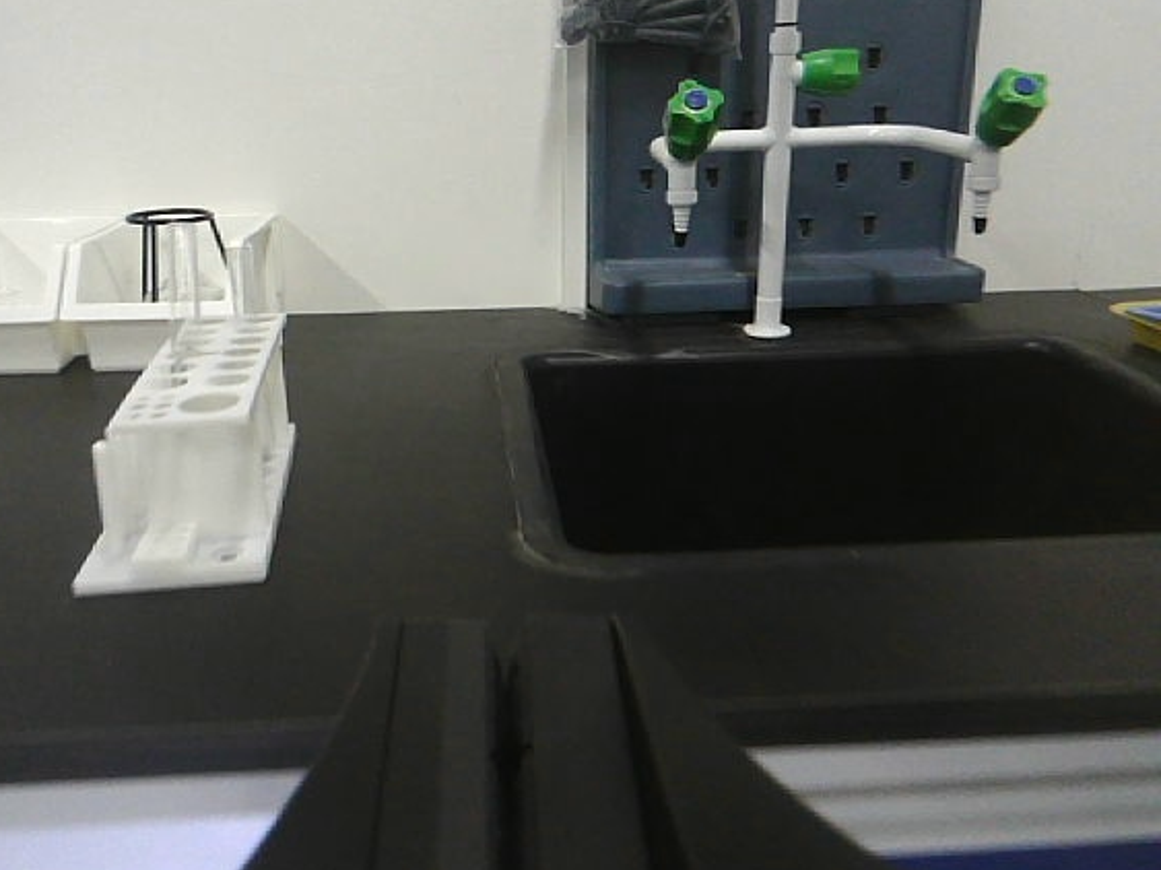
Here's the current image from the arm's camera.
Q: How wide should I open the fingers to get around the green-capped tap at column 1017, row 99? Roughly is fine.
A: 4 centimeters
